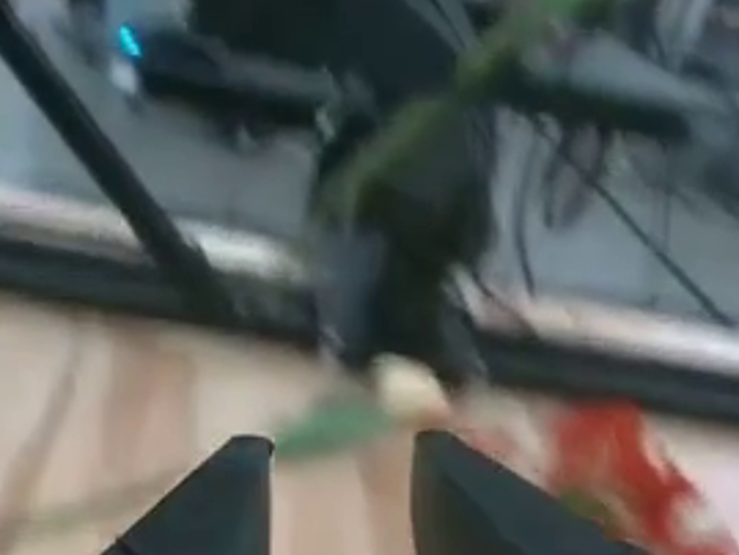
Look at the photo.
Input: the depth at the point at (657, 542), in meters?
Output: The depth is 0.521 m.
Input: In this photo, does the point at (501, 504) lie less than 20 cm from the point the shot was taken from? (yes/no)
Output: Yes.
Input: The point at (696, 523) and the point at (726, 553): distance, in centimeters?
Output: Around 7.8 cm.
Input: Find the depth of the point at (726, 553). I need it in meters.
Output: 0.500 m from the camera.
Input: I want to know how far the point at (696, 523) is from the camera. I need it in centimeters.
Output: 57.7 cm.
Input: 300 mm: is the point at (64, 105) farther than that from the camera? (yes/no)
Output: Yes.
